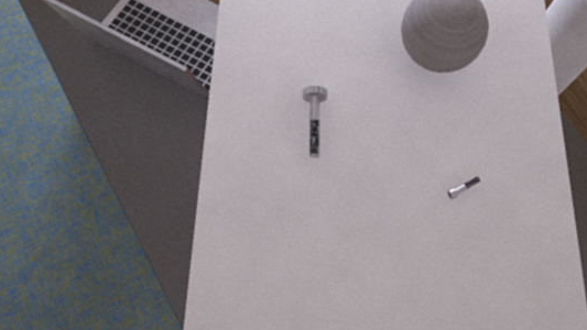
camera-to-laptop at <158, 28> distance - 1156 millimetres.
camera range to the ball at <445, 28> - 361 millimetres.
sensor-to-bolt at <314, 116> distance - 392 millimetres.
